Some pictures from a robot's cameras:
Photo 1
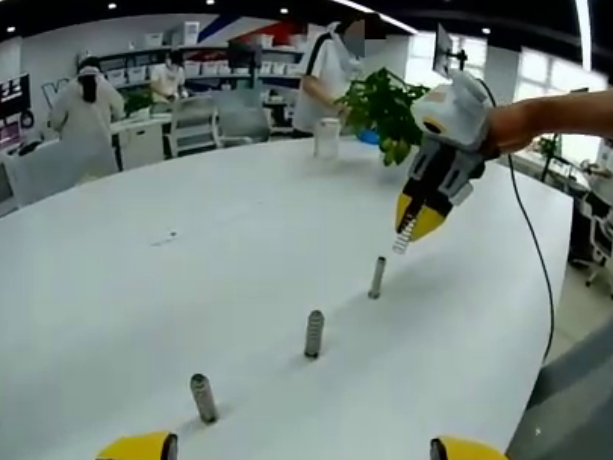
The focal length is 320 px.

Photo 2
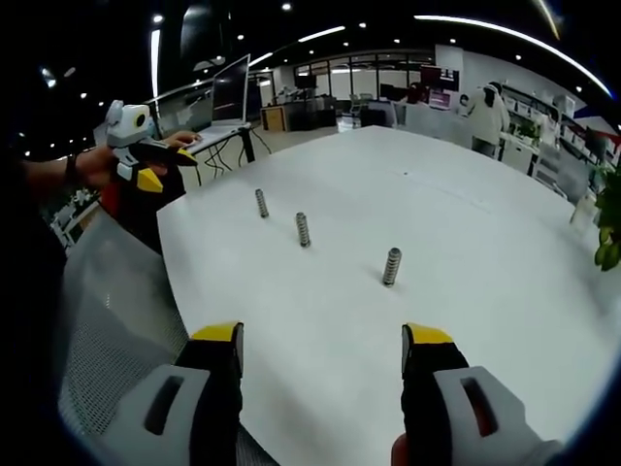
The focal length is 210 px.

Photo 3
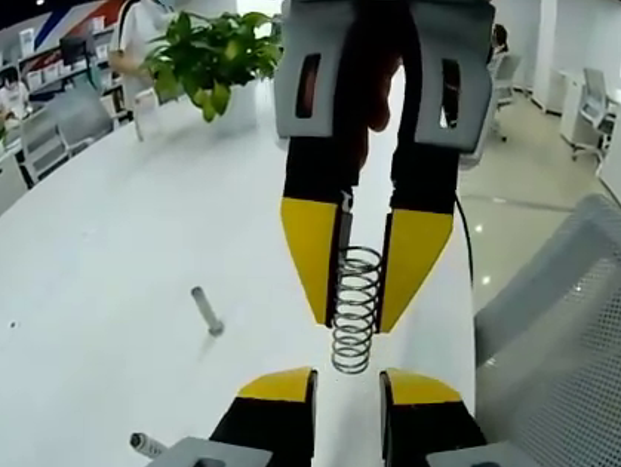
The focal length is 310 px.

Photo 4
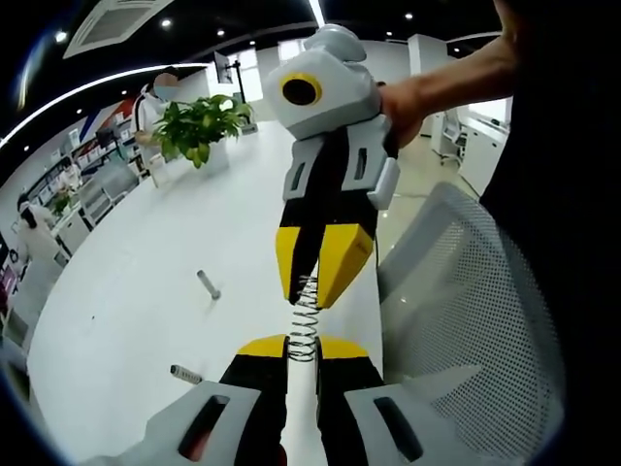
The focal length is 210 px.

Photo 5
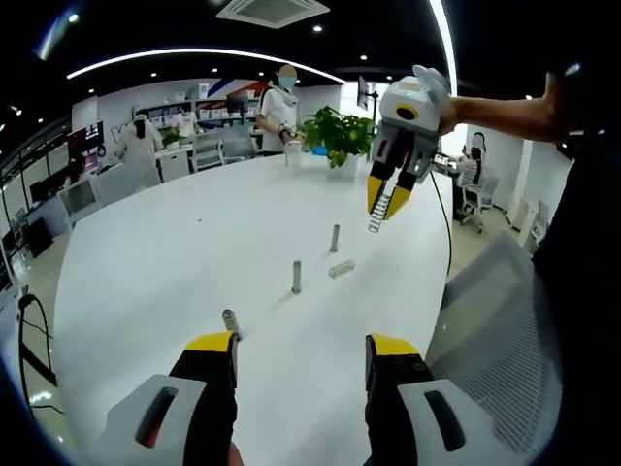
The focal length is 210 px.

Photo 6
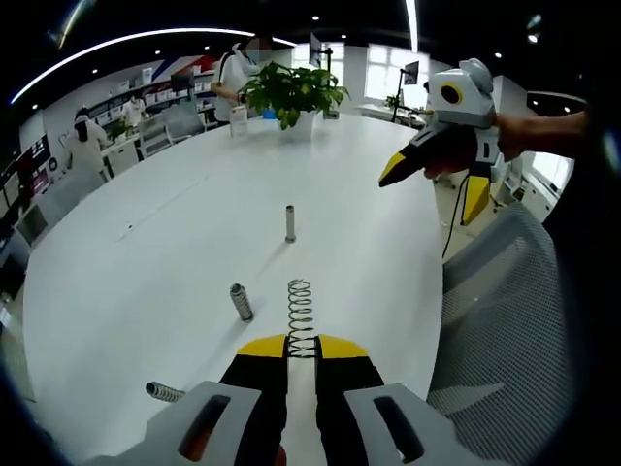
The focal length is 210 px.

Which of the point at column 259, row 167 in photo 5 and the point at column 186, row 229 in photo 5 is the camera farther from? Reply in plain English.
As for the point at column 259, row 167 in photo 5 and the point at column 186, row 229 in photo 5, the farther away is the point at column 259, row 167 in photo 5.
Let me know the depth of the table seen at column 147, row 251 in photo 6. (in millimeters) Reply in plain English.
Measured from the camera, the table seen at column 147, row 251 in photo 6 is 285 mm away.
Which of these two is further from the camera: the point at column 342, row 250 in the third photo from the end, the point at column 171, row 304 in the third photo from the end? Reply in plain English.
Depth comparison of the point at column 342, row 250 in the third photo from the end and the point at column 171, row 304 in the third photo from the end: the farther is the point at column 171, row 304 in the third photo from the end.
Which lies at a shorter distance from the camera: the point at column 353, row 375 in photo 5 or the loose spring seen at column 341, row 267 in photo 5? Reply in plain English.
Of the point at column 353, row 375 in photo 5 and the loose spring seen at column 341, row 267 in photo 5, the shallower in depth is the point at column 353, row 375 in photo 5.
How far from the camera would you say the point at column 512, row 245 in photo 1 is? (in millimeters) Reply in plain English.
The camera is separated from the point at column 512, row 245 in photo 1 by 620 mm.
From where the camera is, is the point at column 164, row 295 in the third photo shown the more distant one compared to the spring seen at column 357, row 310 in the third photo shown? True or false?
True.
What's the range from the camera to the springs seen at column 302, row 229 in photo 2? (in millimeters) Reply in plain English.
The springs seen at column 302, row 229 in photo 2 has a depth from the camera of 300 mm.
